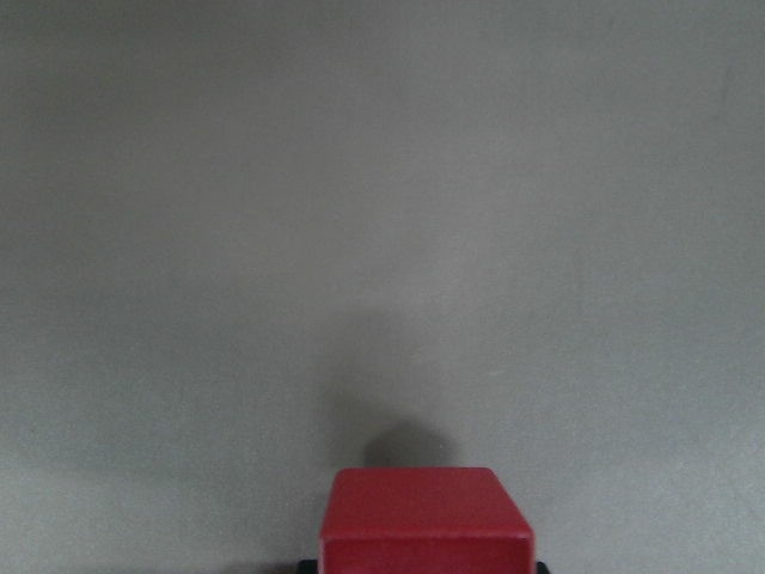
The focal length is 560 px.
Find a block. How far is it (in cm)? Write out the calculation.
Position in the image: (395, 520)
Edge pixels: (324, 520), (525, 520)
Apparent size = 525 - 324 = 201 px
Real size ~ 5.0 cm
Depth = focal length * real size / apparent size = 560 * 5.0 / 201 = 13.9 cm
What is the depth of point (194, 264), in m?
0.185
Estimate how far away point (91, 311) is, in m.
0.183
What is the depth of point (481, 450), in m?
0.189
